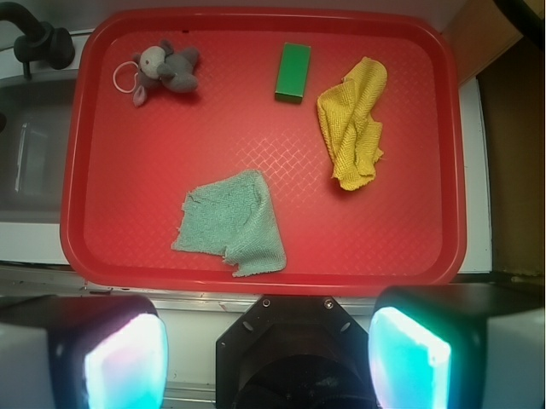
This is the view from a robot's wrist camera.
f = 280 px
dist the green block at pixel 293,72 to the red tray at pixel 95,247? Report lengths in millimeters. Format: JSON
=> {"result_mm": 283}
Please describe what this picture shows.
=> The picture shows a red tray, viewed from above, holding a gray plush animal, a green block, a yellow cloth and a pale green cloth, with parts of a gripper visible at the bottom edge.
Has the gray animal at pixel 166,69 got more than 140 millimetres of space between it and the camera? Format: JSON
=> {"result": true}
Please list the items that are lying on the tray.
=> Gray plush animal, green block, yellow cloth, pale green cloth
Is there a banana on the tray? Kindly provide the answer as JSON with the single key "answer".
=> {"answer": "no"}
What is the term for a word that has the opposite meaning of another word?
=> An antonym
